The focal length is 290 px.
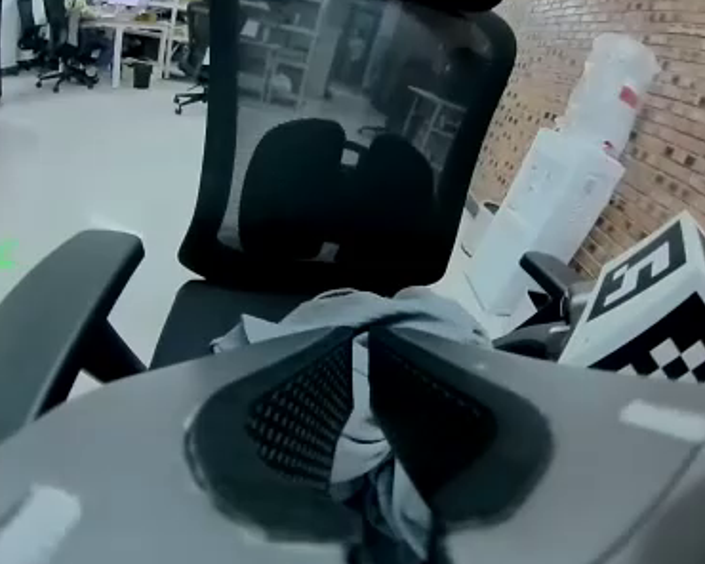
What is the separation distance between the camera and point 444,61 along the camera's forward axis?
382mm

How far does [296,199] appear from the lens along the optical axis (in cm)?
47.6

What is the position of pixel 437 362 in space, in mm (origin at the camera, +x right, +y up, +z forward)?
(25, -25, 89)

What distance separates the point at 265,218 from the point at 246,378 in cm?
44.5

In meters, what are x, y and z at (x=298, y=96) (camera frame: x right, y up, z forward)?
(-0.088, 0.283, 0.378)

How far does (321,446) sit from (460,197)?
0.548 metres

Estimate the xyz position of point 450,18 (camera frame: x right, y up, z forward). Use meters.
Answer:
(0.173, 0.437, 0.337)

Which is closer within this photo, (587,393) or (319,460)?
(587,393)

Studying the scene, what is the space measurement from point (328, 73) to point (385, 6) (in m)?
0.150

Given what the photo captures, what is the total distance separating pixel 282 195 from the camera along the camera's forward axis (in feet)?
1.530

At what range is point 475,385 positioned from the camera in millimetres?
75

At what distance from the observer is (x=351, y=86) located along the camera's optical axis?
38.5cm

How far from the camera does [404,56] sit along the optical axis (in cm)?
36.8

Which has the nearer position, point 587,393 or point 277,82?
point 587,393

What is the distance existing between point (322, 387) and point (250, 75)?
0.441m

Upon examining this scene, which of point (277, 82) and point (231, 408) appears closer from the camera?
point (231, 408)

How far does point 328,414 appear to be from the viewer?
11.0 cm

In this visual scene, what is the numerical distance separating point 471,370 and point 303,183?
1.453 feet

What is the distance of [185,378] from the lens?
0.074 m

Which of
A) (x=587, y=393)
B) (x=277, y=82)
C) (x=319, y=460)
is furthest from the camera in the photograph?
(x=277, y=82)

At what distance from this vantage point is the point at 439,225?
0.578m

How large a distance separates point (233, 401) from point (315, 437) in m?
0.045

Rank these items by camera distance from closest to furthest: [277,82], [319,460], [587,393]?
[587,393]
[319,460]
[277,82]
